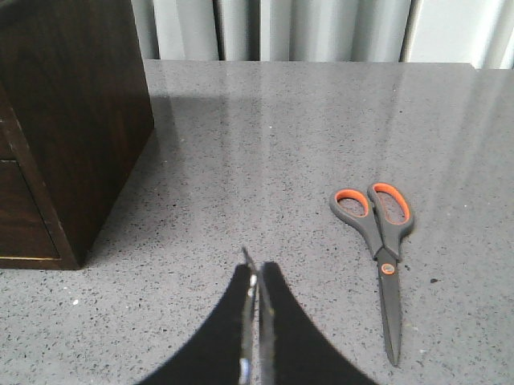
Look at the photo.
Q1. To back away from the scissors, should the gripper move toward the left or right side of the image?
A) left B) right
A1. A

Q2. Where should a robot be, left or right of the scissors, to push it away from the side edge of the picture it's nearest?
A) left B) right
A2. B

